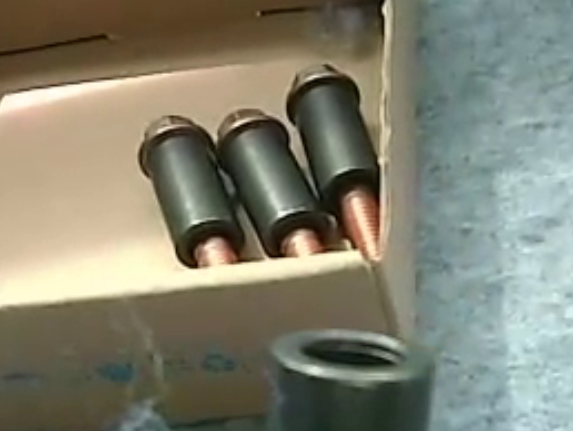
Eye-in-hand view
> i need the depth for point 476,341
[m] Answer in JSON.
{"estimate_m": 0.230}
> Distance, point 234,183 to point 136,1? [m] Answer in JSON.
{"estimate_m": 0.093}
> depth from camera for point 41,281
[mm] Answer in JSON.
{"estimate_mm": 279}
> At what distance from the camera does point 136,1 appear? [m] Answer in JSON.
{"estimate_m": 0.331}
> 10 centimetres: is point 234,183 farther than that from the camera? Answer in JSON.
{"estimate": true}
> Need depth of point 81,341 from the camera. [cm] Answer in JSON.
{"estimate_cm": 21.1}
